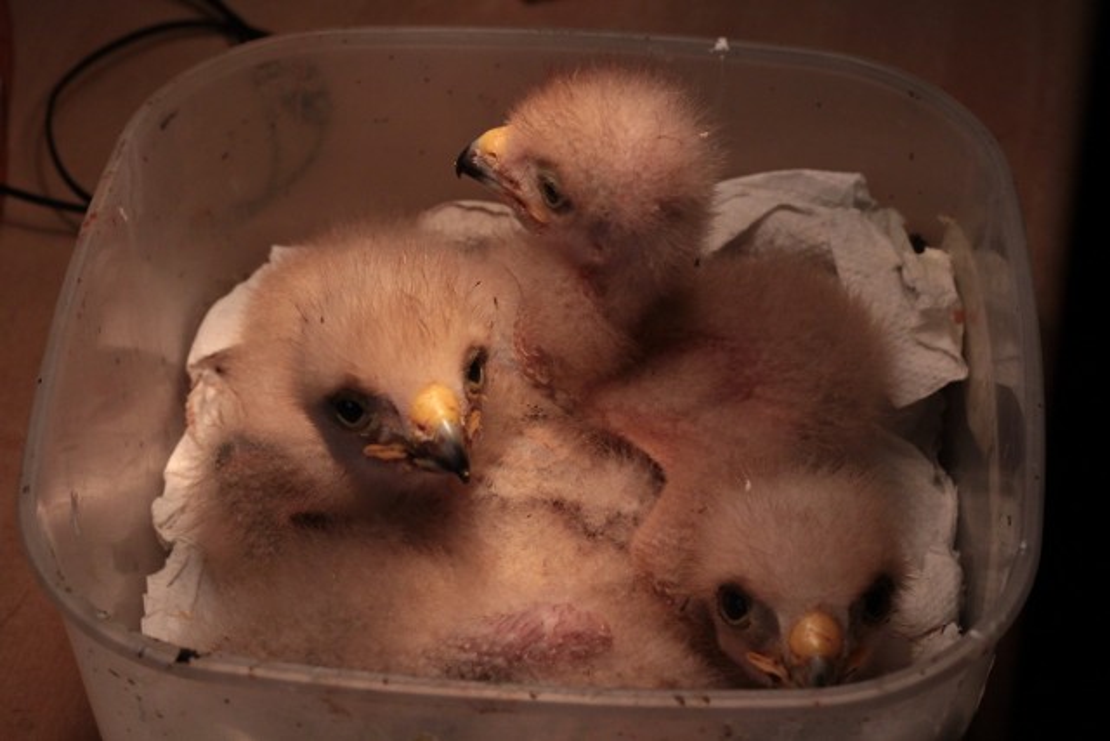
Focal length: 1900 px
Along its longest axis, how long is the container rim at (533, 693)?
Answer:
Approx. 19.0 centimetres
What's the distance from my viewpoint to the container rim at (533, 693)?
Answer:
Approx. 33.0 centimetres
